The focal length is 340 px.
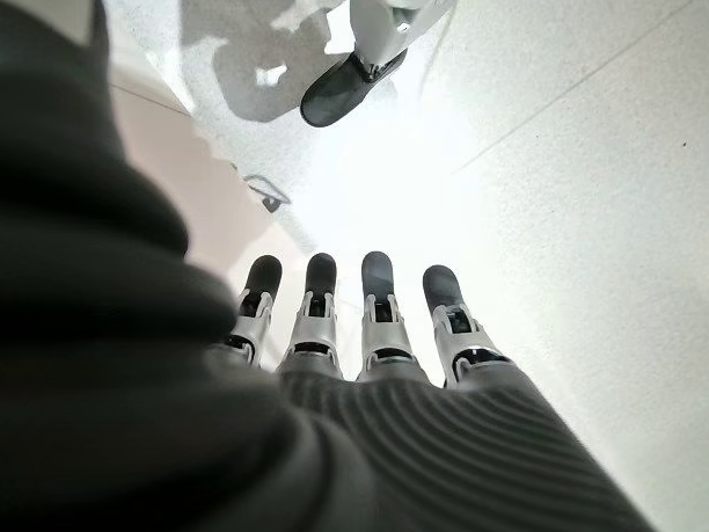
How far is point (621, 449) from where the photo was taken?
72.8 cm

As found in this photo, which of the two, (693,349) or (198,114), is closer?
(198,114)

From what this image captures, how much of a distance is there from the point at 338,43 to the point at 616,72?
16.97 inches

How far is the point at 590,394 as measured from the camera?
697 millimetres

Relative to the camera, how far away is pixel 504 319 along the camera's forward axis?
2.132ft

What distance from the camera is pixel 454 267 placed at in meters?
0.620

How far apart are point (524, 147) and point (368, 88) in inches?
10.58

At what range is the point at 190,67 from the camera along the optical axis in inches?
19.52

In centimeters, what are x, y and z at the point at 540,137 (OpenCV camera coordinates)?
(29.2, -20.4, 58.3)

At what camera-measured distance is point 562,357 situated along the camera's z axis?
0.676 metres

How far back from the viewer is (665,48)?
570 mm

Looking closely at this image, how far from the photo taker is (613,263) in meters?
0.648

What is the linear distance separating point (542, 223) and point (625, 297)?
21.5cm

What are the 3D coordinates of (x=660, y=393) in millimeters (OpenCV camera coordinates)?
(588, 246, 713)

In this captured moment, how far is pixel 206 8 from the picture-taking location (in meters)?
0.483

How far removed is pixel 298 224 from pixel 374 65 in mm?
254

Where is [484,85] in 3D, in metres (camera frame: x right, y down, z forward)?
(0.197, -0.276, 0.554)

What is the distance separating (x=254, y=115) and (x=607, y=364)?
769mm

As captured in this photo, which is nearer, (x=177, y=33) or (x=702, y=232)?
(x=177, y=33)

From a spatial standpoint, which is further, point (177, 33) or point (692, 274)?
point (692, 274)

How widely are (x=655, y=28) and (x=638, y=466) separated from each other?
31.47 inches
